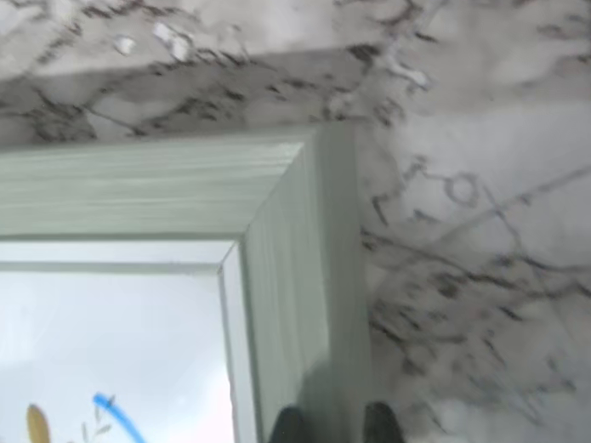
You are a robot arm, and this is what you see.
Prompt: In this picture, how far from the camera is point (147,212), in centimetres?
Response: Roughly 10.4 cm.

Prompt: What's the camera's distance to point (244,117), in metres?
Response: Roughly 0.118 m.

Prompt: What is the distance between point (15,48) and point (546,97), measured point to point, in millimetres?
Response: Roughly 120 mm.

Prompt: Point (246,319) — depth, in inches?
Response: Roughly 4.0 in.

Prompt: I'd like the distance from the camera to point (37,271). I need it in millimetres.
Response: Roughly 124 mm.

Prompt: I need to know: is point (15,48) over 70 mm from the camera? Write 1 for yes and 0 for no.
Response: 1

